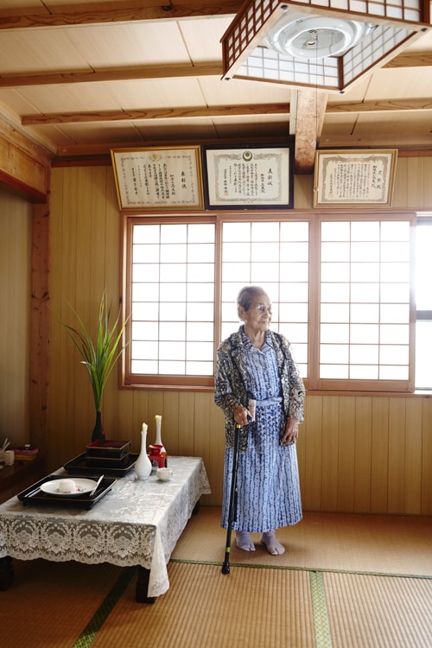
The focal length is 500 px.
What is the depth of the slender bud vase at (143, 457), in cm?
316.6
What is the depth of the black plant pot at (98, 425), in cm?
370.9
